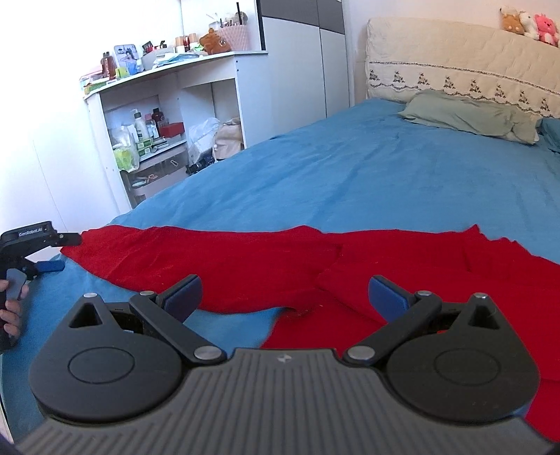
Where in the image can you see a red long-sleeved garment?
(385, 266)

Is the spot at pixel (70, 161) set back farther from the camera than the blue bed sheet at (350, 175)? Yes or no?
Yes.

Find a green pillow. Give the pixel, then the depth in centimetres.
(469, 116), 82.2 cm

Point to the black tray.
Black tray not visible.

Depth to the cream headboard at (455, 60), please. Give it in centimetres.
100.7 cm.

